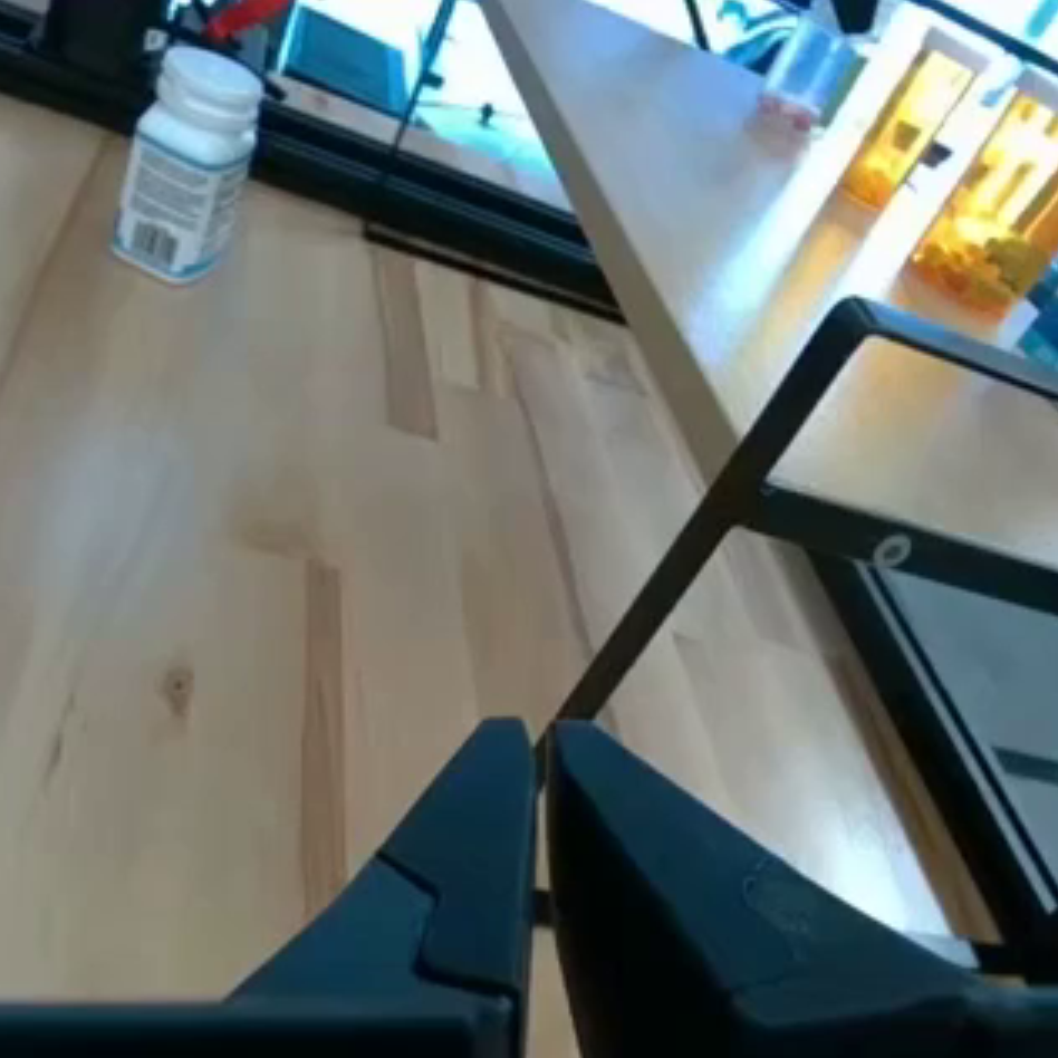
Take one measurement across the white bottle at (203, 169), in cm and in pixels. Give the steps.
True size: about 4.4 cm
Edge pixels: (133, 153), (243, 179)
Apparent size = sqrt((243 - 133)^2 + (179 - 153)^2) = 113 px
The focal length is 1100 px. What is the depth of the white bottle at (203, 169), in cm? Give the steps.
Distance from the camera = focal length * true size / apparent size = 1100 * 4.4 / 113 = 42.8 cm
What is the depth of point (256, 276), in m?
0.495
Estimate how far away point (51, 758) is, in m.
0.268
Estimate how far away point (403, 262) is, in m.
0.568
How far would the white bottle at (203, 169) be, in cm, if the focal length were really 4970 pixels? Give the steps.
Distance from the camera = focal length * true size / apparent size = 4970 * 4.4 / 113 = 193.5 cm
